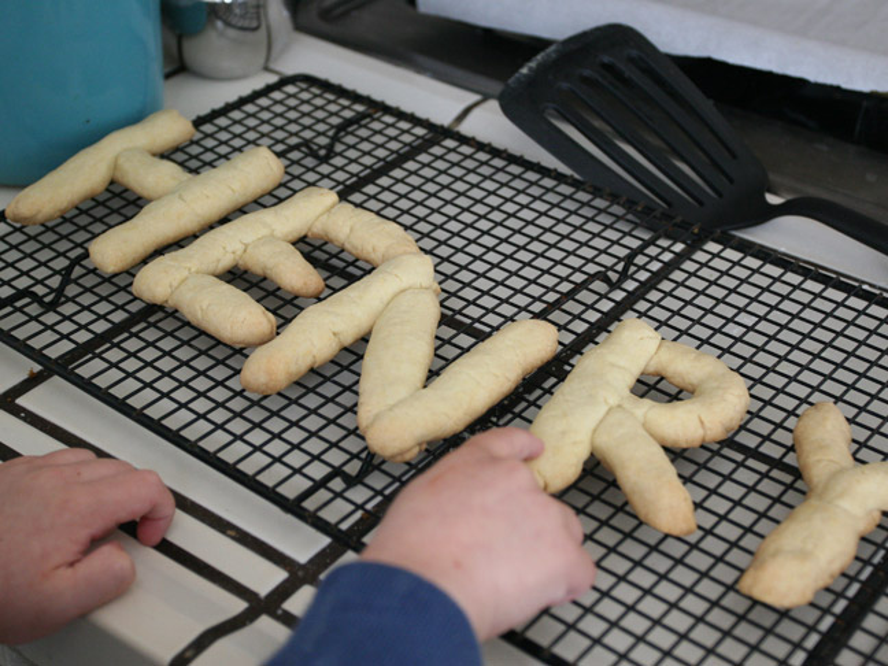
- If I'm looking through this camera, how far away is the baked dough letter at <95, 167>? No need to be exact.
- 610 mm.
- How far would I have to move to get from the baked dough letter at <95, 167> to the breadstick dough strip at <232, 243> in a straight line? No need to be exact.
- 77 mm.
- dist the spot at <620, 354> to the spot at <613, 295>? No need to be exact.
- 64 mm.
- I need to know which is nearer the camera, the spot at <620, 354> or the spot at <509, 251>.
- The spot at <620, 354>.
- What's the as-the-crow-flies distance from the spot at <805, 44> to the spot at <509, 251>? No need to be exact.
- 174 mm.
